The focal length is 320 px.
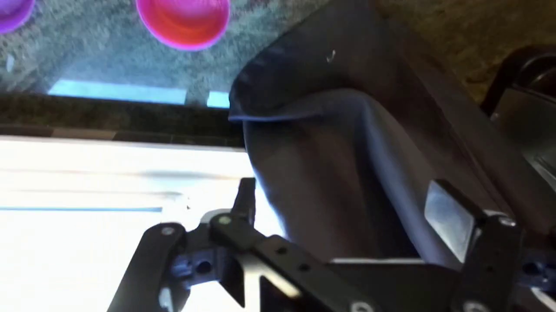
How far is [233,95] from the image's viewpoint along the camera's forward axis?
1.823ft

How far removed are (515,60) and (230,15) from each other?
0.54 meters

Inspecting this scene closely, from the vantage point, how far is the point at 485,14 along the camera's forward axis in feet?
1.79

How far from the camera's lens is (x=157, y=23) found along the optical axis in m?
0.45

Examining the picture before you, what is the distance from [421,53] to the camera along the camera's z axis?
524 mm

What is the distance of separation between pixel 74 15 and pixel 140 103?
0.16 meters

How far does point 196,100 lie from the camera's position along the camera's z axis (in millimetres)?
583

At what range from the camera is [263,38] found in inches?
20.41

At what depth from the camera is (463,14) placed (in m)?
0.54

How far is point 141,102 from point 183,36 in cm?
17.0

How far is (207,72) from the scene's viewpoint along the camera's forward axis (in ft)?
1.79

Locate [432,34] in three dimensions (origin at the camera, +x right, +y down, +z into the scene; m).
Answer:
(0.266, -0.216, 0.557)

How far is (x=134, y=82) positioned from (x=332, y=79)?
336mm

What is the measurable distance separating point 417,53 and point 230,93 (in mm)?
323

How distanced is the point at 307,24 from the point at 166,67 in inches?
9.57

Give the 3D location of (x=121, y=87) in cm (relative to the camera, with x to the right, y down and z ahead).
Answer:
(-27.2, -12.1, 54.7)

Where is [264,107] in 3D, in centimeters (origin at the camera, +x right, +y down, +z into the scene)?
(-2.6, -8.4, 53.3)

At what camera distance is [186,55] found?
0.52 meters
